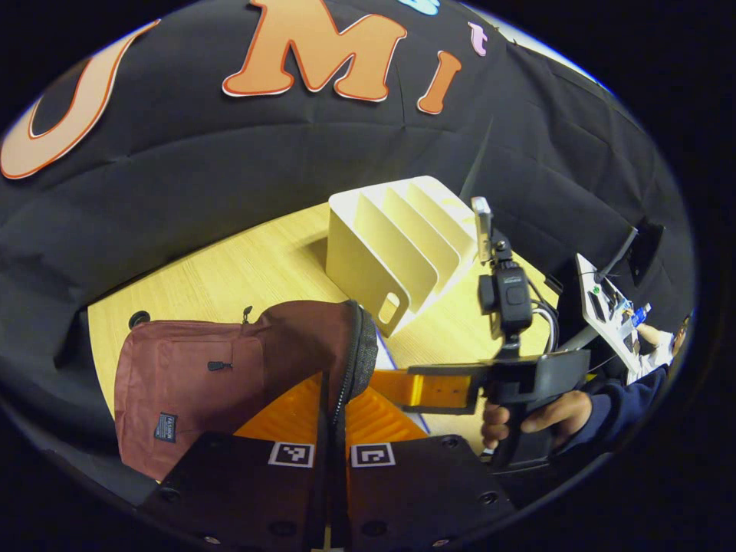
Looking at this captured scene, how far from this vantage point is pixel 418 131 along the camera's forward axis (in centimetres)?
61.8

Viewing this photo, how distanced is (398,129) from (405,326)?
59.6 cm

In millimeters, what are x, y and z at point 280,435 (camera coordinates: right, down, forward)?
(-31, 71, 72)

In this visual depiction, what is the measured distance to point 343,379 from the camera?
0.12 meters

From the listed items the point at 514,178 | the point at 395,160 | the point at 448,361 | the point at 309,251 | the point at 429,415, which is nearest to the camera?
the point at 429,415

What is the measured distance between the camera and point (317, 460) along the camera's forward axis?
5.8 cm

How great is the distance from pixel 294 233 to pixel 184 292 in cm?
32.6

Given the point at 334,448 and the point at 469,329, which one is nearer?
the point at 334,448

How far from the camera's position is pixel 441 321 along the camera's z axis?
52.1 cm

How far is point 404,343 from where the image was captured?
18.14 inches

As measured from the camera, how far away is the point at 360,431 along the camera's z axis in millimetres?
83

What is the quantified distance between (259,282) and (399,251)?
0.30m

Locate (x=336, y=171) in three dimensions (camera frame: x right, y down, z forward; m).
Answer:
(-0.075, -0.319, 0.600)

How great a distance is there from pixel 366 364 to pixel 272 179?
0.50 metres

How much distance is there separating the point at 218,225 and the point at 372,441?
1.845 ft

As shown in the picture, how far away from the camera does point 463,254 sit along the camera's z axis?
547 mm

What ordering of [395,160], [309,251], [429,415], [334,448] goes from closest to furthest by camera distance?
[334,448] < [429,415] < [309,251] < [395,160]

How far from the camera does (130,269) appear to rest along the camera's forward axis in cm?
34.5

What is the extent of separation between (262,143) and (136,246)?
13.80 inches

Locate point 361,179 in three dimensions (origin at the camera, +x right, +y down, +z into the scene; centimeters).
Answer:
(-1.0, -33.6, 69.8)

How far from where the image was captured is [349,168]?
62.2cm

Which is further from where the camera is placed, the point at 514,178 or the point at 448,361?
the point at 514,178

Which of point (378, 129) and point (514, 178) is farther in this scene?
point (514, 178)
